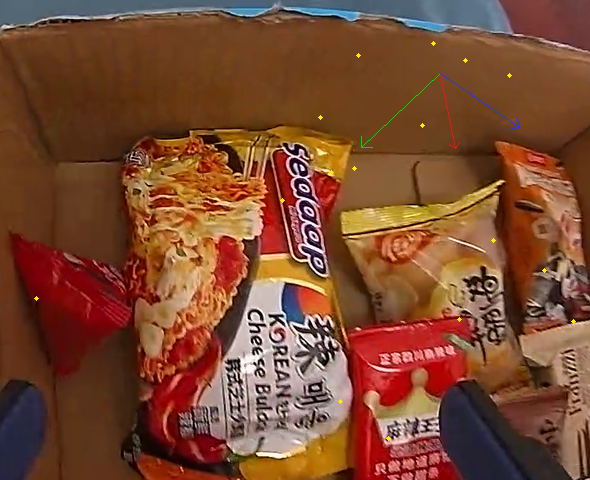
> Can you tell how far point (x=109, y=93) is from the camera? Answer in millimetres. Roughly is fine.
188 mm
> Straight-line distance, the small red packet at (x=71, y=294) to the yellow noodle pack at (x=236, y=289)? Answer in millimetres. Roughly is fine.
66 mm
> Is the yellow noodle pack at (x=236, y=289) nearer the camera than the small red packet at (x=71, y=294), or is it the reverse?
the small red packet
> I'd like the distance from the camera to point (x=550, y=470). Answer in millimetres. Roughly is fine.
76 mm
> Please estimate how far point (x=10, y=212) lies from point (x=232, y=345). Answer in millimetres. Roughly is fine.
104 mm
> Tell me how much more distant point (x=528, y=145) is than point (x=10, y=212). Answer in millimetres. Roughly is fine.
121 mm
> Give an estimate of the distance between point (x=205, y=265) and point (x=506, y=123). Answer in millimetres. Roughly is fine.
186 mm
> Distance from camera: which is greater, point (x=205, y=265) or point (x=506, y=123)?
point (x=506, y=123)
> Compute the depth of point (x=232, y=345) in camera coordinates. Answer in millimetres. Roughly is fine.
196 mm
